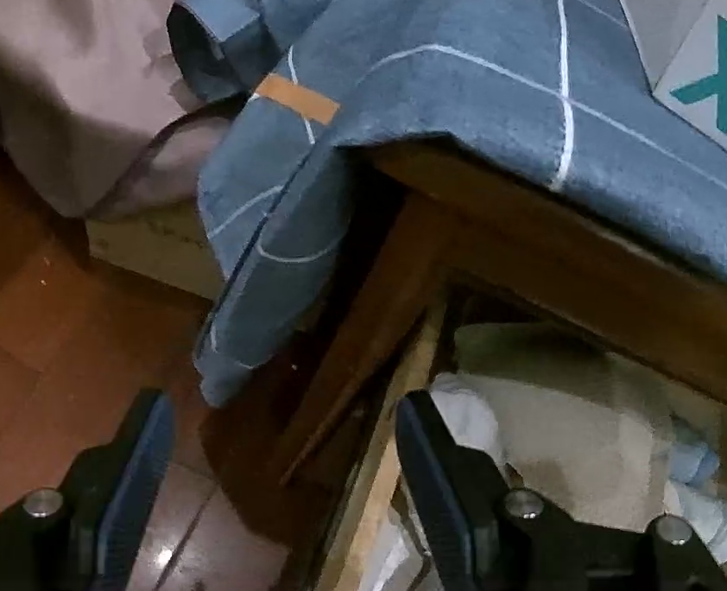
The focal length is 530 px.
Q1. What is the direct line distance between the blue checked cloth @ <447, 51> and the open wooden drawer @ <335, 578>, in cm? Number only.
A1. 20.4

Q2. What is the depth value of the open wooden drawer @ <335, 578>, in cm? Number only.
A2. 20.6

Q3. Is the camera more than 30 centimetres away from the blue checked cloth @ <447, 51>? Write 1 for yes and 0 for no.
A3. 0

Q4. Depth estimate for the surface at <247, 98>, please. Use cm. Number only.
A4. 42.8

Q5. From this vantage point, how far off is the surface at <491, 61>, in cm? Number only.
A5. 13.4

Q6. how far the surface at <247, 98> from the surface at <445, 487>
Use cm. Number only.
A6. 41.1

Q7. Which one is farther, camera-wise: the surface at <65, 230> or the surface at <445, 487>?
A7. surface at <65, 230>

